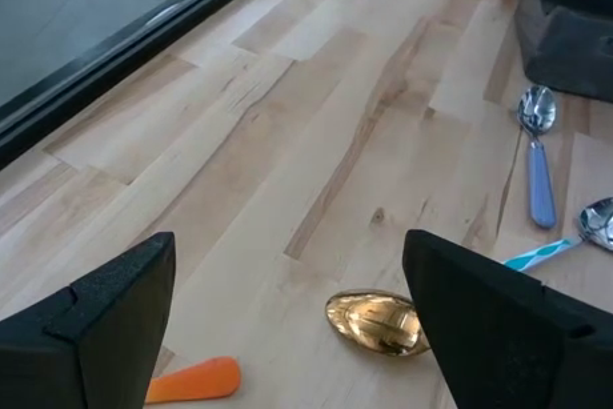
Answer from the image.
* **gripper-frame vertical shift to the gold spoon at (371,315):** 12 cm down.
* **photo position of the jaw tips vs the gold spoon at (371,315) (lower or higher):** Higher.
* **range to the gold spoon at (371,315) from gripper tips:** 19 cm.
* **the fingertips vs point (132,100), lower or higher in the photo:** Lower.
